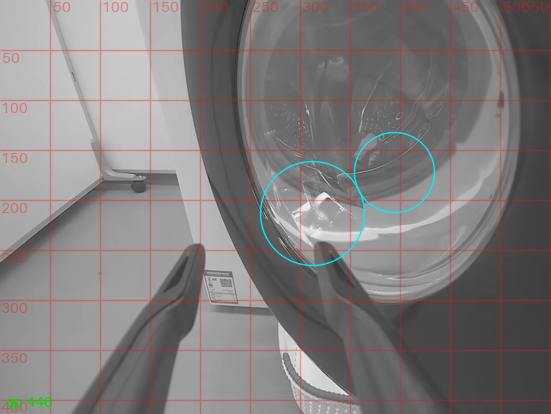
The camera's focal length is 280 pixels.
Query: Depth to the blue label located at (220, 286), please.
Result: Around 57.2cm
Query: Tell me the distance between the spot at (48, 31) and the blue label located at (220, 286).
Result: Around 90.4cm
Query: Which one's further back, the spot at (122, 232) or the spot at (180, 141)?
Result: The spot at (122, 232)
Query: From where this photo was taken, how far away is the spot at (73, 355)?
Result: Around 51.3cm
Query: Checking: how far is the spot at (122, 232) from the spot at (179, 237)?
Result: Around 18.9cm
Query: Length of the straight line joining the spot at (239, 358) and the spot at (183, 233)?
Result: Around 42.9cm
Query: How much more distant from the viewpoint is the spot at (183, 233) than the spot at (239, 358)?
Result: Around 31.6cm
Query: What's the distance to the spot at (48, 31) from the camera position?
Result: Around 75.4cm
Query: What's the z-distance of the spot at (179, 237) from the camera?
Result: Around 81.8cm
